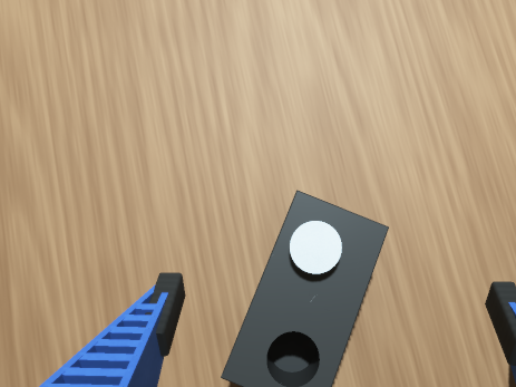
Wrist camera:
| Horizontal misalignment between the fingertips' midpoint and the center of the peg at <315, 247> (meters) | 0.013m |
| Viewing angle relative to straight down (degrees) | 8° |
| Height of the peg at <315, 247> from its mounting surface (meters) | 0.006m |
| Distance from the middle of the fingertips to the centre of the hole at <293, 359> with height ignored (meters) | 0.032m |
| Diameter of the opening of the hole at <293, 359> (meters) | 0.020m |
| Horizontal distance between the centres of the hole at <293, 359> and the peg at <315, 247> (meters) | 0.043m |
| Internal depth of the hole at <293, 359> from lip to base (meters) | 0.026m |
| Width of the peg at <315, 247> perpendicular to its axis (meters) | 0.020m |
